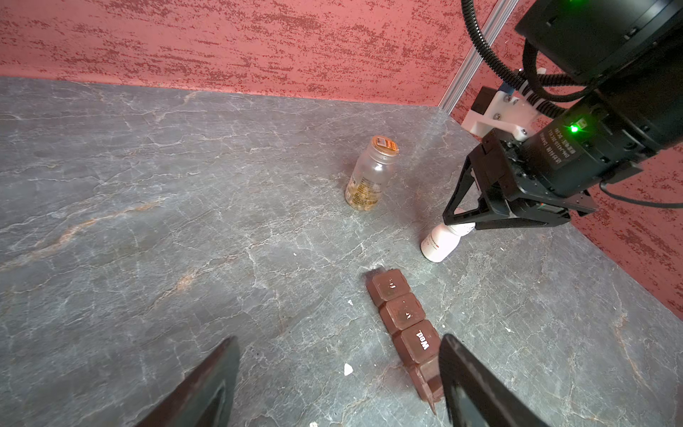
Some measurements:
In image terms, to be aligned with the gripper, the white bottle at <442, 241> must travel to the left.
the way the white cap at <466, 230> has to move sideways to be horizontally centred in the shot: left.
